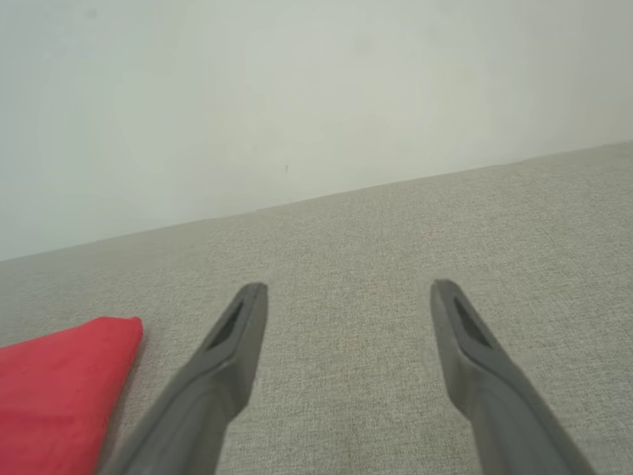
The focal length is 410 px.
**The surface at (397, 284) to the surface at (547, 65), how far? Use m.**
Roughly 0.435 m

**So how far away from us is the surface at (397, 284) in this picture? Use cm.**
Roughly 26.4 cm

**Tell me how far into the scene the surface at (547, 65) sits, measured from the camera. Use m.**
Roughly 0.520 m

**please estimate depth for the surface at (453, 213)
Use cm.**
Roughly 33.4 cm

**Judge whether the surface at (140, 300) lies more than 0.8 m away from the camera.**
No

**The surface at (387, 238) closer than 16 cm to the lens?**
No

